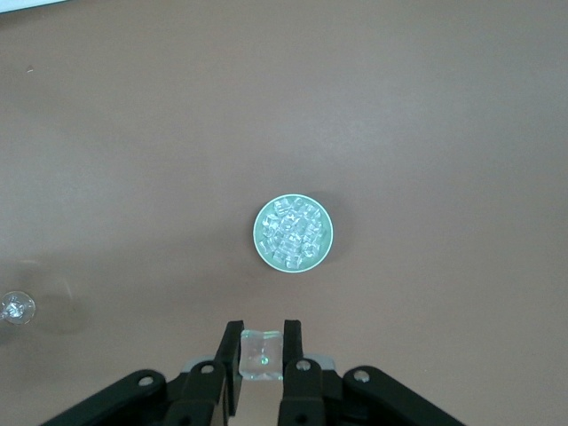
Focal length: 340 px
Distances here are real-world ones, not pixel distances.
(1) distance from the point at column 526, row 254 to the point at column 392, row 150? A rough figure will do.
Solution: 31 centimeters
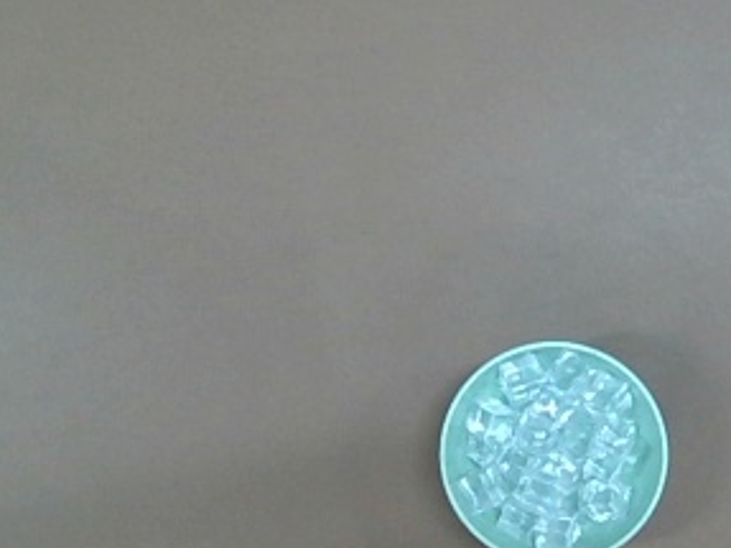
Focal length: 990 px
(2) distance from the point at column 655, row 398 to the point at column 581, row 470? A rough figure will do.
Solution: 7 centimeters
